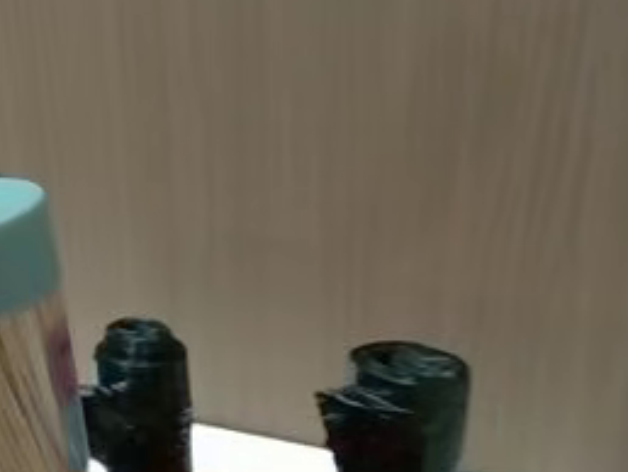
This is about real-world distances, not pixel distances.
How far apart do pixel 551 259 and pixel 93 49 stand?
0.290 m

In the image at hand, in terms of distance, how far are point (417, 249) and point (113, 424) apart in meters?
0.231

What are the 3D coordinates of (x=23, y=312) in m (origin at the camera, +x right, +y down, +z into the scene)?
(-0.063, 0.016, 0.202)

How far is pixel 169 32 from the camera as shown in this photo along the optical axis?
1.864 feet

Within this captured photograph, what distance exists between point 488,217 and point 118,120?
227 millimetres

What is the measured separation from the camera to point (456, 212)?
0.549m

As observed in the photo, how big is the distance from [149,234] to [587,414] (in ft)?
0.923

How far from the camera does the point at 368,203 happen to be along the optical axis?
0.563 meters

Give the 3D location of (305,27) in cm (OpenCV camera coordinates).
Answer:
(-0.7, -11.1, 54.3)

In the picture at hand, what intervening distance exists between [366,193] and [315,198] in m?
0.031

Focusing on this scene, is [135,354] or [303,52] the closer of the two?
[135,354]

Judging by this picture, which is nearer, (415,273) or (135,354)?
(135,354)

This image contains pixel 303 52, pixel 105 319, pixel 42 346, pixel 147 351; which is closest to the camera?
pixel 42 346

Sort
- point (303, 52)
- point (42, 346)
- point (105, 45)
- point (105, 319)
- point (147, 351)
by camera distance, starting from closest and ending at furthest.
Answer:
point (42, 346), point (147, 351), point (303, 52), point (105, 45), point (105, 319)

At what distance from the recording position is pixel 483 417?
58.4cm

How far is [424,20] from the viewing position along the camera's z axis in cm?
52.2

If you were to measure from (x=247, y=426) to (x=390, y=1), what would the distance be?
0.284 meters

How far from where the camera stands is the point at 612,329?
21.38 inches

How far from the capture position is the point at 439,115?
535 mm

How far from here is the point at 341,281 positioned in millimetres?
583

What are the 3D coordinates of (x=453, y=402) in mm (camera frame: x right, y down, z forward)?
(50, 61, 360)

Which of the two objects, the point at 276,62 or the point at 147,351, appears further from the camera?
the point at 276,62

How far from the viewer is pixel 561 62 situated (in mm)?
509
